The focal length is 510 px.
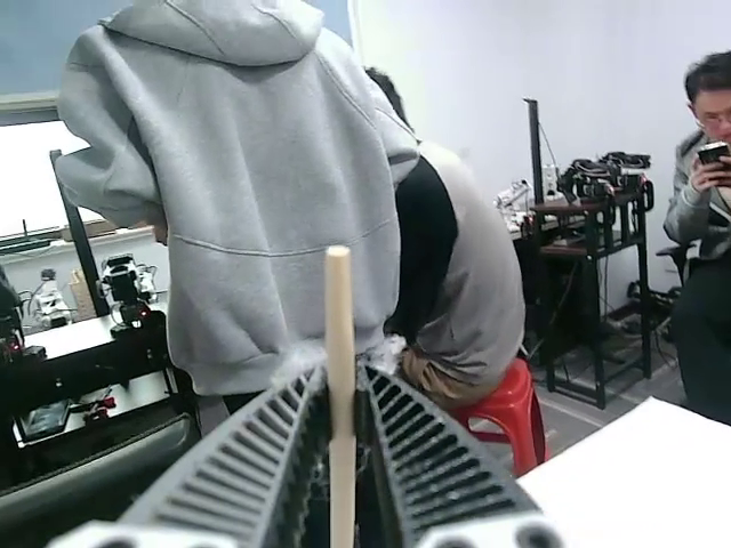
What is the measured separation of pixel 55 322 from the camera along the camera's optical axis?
1.265 meters

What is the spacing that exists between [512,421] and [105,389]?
969mm

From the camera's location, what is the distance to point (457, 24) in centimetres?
249.6

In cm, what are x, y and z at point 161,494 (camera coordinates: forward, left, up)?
(8.4, 3.3, -3.6)

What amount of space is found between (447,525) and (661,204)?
8.638 ft

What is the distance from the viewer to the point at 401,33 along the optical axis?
2.448 meters

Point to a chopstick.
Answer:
(337, 307)

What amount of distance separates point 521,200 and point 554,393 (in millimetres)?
798

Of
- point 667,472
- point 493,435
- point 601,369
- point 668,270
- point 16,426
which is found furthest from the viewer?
point 668,270

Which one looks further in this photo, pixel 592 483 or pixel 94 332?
pixel 94 332

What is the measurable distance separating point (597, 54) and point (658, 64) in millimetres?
267

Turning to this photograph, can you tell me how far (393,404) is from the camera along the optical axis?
11.2cm

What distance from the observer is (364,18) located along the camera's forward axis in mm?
2370

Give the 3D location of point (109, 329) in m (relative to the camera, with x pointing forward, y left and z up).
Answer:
(1.127, 0.558, -0.120)

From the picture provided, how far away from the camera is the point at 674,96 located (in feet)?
7.310

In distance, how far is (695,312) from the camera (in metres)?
1.470

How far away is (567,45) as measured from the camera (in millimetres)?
2442

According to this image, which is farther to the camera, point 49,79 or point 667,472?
point 49,79
